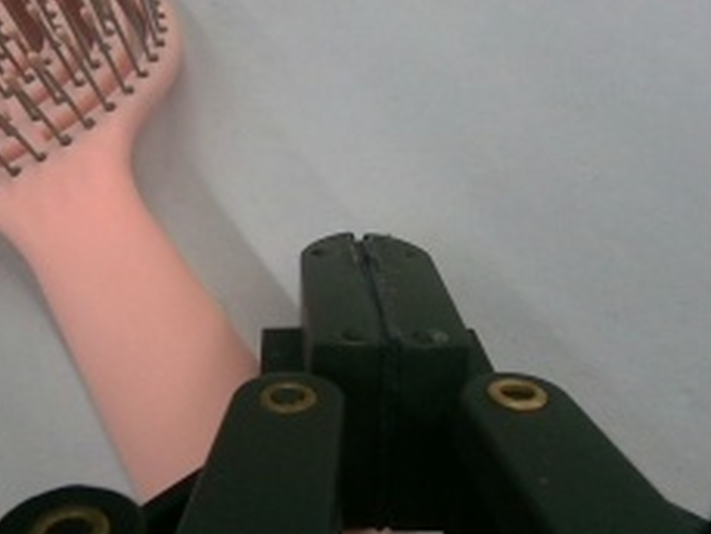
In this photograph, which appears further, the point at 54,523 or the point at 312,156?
the point at 312,156

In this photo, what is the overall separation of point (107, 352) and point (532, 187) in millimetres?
82

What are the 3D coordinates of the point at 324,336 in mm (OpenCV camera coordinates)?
(-4, 9, 82)

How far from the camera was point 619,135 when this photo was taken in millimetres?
134

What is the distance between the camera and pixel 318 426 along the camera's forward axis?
0.070 meters

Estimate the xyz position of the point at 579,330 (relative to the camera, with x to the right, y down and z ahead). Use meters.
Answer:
(0.038, 0.011, 0.119)

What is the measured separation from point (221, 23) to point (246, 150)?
0.108 feet

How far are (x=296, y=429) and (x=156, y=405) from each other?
1.31 inches

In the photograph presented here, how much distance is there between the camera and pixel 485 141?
0.441ft

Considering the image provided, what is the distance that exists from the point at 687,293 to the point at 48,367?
0.376 ft

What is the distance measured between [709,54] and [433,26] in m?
0.055

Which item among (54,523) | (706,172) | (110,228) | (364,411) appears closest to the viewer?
(54,523)

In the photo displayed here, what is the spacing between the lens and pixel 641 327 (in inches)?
4.69

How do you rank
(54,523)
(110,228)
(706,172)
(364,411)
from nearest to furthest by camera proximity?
(54,523) < (364,411) < (110,228) < (706,172)

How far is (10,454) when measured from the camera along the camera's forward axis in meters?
0.112

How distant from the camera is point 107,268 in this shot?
10.0 centimetres

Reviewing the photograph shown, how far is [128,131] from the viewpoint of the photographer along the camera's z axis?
12.3 cm

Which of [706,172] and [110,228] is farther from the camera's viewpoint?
[706,172]

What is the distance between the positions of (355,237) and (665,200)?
0.188ft

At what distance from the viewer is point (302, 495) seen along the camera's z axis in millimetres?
60

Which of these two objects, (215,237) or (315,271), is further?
(215,237)

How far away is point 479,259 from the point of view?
0.410 feet

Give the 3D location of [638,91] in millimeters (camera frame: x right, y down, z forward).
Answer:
(55, -34, 138)
